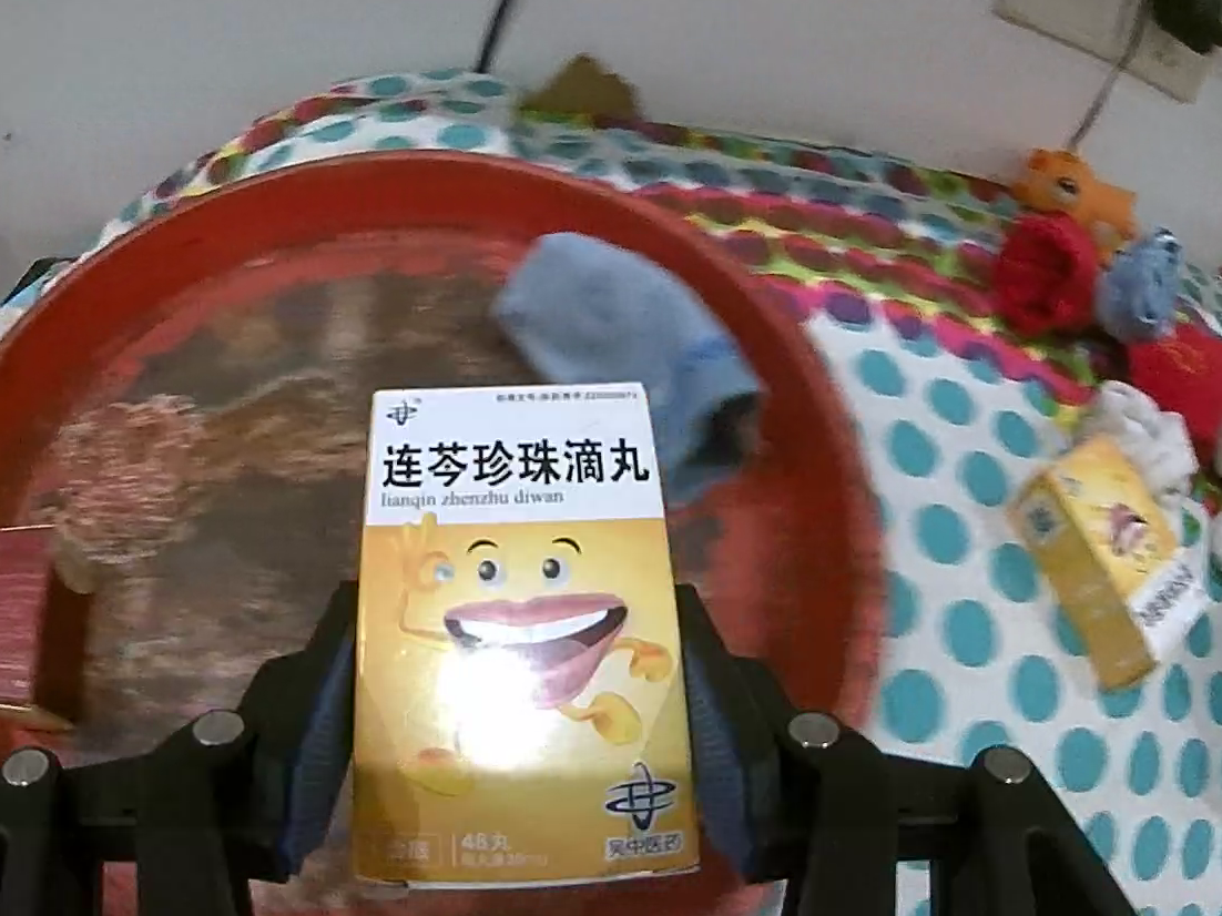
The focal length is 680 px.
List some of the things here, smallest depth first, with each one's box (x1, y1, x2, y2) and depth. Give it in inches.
- blue cloth: [493, 233, 761, 507]; 8.7 in
- red rolled cloth: [991, 213, 1099, 337]; 9.5 in

